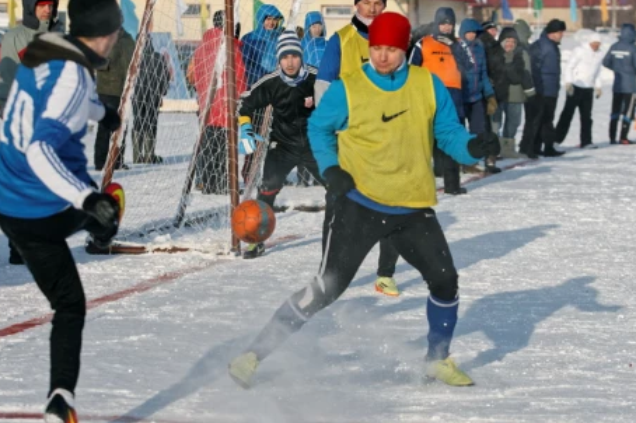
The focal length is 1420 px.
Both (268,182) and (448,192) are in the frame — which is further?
(448,192)

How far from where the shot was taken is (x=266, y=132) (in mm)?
12482

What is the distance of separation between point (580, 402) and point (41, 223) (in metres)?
2.47

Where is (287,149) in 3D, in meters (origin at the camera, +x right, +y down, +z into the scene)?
(-0.22, -0.46, 10.49)

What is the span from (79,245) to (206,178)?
3.38 m

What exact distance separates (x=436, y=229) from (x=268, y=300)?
260 cm

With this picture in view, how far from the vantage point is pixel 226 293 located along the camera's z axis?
8948 mm

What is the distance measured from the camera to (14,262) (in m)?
10.1

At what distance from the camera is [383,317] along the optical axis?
823cm

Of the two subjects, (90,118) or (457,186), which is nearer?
(90,118)

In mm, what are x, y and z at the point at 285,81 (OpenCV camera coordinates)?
(-247, -970, 10605)

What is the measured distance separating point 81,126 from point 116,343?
92.2 inches

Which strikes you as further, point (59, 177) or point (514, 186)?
point (514, 186)

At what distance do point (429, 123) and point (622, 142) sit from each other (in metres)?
18.0

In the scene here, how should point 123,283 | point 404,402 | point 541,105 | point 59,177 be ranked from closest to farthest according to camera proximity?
1. point 59,177
2. point 404,402
3. point 123,283
4. point 541,105

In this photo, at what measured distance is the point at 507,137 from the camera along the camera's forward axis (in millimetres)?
20458

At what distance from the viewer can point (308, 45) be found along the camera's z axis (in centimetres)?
1402

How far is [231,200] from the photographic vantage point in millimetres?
10810

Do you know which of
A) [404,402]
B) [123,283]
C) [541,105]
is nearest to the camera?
[404,402]

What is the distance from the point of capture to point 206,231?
1197cm

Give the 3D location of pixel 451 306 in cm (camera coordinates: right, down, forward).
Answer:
(60, 42, 634)

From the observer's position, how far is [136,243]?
11221 mm

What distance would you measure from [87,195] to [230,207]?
6153mm
